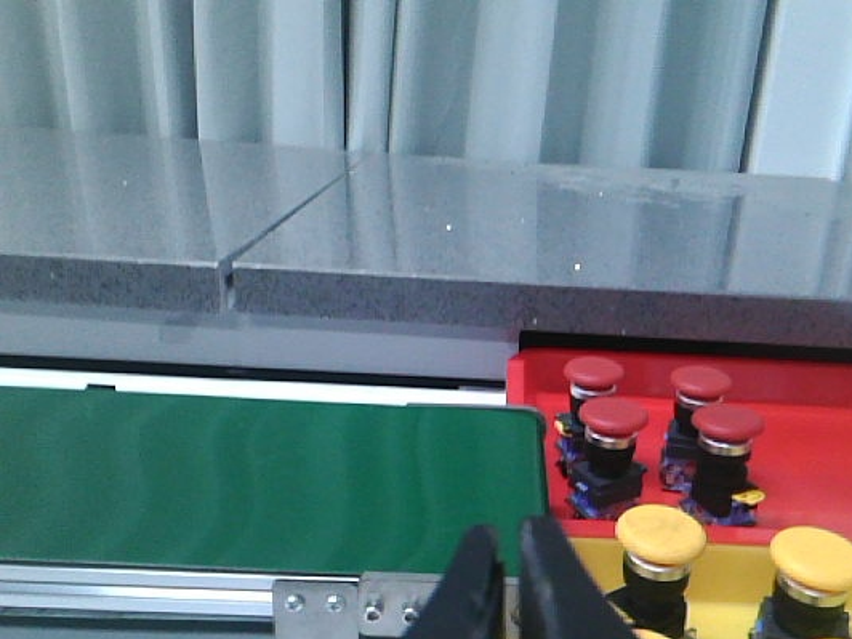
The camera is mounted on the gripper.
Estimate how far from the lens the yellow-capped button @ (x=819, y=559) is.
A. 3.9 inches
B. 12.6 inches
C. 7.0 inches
B
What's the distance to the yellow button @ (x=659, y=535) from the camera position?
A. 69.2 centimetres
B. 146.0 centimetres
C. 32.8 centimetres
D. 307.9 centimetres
C
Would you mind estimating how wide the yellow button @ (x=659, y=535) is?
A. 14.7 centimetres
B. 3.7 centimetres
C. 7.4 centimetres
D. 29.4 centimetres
B
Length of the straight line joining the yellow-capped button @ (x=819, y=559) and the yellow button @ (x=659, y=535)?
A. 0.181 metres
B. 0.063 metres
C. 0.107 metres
B
